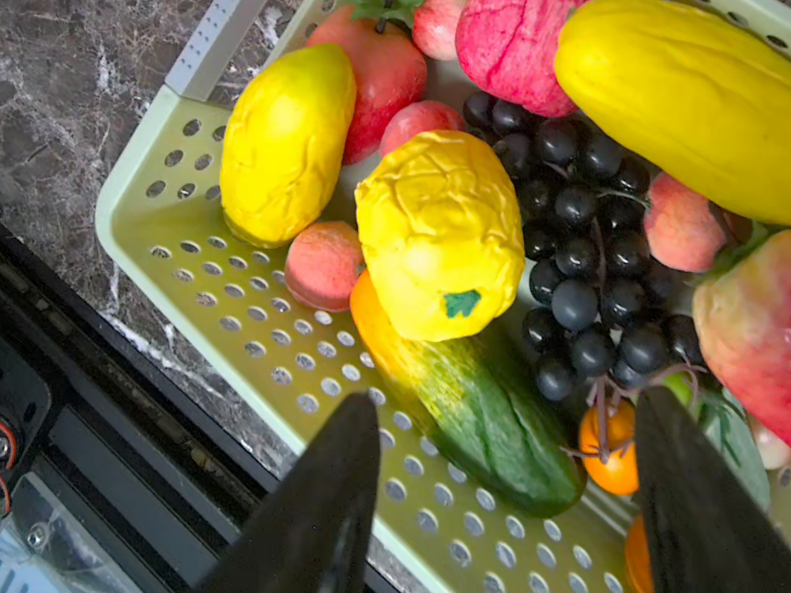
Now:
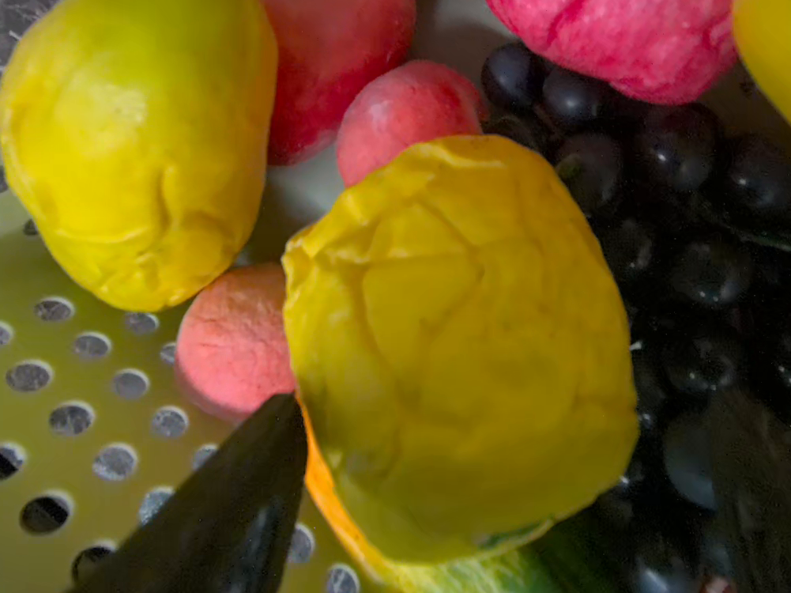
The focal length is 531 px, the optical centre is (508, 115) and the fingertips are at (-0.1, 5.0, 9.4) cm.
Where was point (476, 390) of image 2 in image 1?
[443, 226]
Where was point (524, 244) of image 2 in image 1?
[468, 171]
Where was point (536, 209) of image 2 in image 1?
[476, 159]
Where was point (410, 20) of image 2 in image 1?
[423, 77]
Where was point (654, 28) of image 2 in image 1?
[532, 75]
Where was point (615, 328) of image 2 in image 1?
[511, 209]
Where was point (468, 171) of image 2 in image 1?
[446, 143]
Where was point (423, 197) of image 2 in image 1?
[423, 152]
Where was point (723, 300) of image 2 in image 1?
[582, 215]
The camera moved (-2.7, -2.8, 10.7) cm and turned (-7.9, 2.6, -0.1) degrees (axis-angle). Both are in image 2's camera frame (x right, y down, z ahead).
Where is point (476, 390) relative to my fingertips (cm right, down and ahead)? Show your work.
In image 1: (443, 226)
Lens distortion: small
With the camera's turn undone = (443, 226) rotated by (7.9, -2.6, 0.1) degrees = (420, 152)
Shift in y = 152 - 390 = -238 px
Pixels from centre = 152 - 115 = 37 px
Depth = (focal length * move down - pixels from centre * move ahead) / shift = (531 * (-2.8) - 37 * 10.7) / (-238) = (-1486.8 - 395.9) / (-238) = -1882.7 / (-238) = 7.9 cm
Right of the camera: about -0.5 cm
Down from the camera: about 3.8 cm
From the fingertips = (right, down, depth) - fingertips = (-0.5, 3.8, 7.9) - (-0.1, 5.0, 9.4) = (-0.4, -1.2, -1.5) cm
Between the fingers? maybe
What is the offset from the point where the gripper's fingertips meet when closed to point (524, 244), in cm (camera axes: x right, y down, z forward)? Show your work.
In image 1: (468, 171)
Lens distortion: small
With the camera's turn undone = (468, 171) rotated by (7.9, -2.6, 0.1) degrees = (444, 98)
Shift in y = 98 - 244 = -146 px
Pixels from centre = 98 - 115 = -17 px
Depth = (focal length * move down - pixels from centre * move ahead) / shift = (531 * (-2.8) - (-17) * 10.7) / (-146) = (-1486.8 - (-181.9)) / (-146) = -1304.9 / (-146) = 8.9 cm
Right of the camera: about 0.3 cm
Down from the camera: about 2.0 cm
From the fingertips = (right, down, depth) - fingertips = (0.3, 2.0, 8.9) - (-0.1, 5.0, 9.4) = (0.4, -3.0, -0.5) cm
Between the fingers? no
